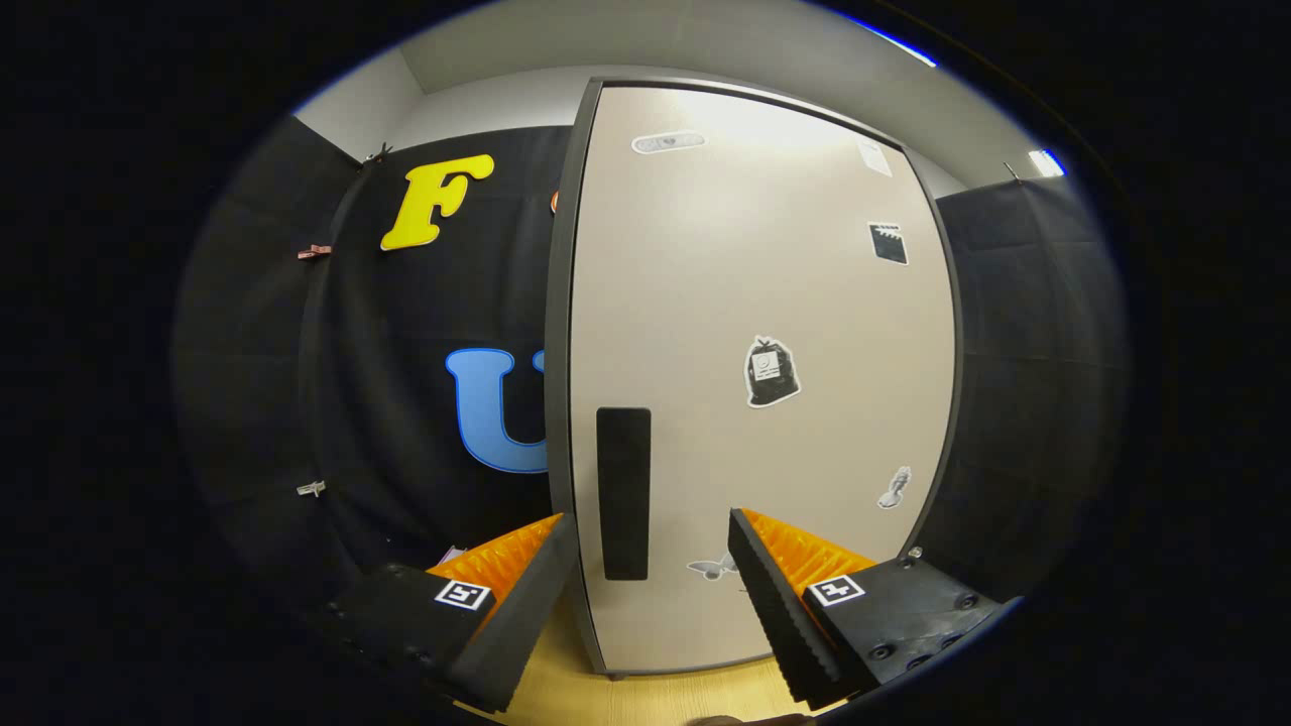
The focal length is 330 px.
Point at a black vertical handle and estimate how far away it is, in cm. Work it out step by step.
Position in the image: (623, 492)
Edges: (598, 494), (650, 494)
Size in pixels = 650 - 598 = 52 px
Actual size ≈ 3.5 cm
Depth = focal length · actual size / size in pixels = 330 · 3.5 / 52 = 22.2 cm
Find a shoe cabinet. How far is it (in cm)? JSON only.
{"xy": [767, 333], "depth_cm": 21.8}
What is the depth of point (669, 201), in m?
0.207
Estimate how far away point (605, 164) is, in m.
0.201
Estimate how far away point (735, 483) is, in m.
0.223
